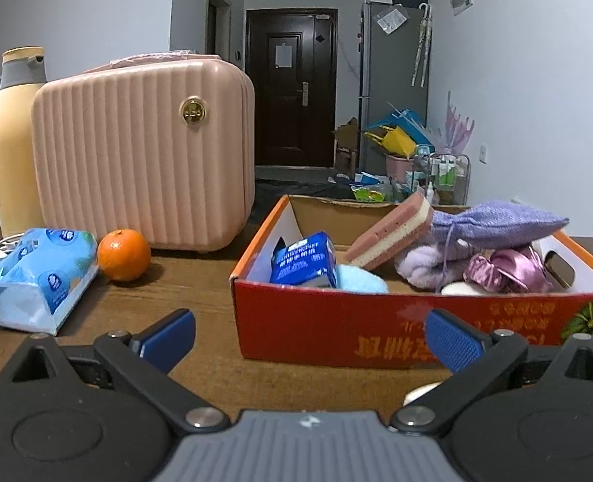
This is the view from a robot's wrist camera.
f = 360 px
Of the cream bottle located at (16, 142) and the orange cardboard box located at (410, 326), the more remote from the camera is the cream bottle.
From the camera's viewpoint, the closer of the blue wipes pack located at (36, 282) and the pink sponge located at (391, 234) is the blue wipes pack.
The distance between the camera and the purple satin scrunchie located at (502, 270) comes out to 27.3cm.
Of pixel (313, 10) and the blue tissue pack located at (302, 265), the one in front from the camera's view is the blue tissue pack located at (302, 265).
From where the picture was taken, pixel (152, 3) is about 211.9cm away.
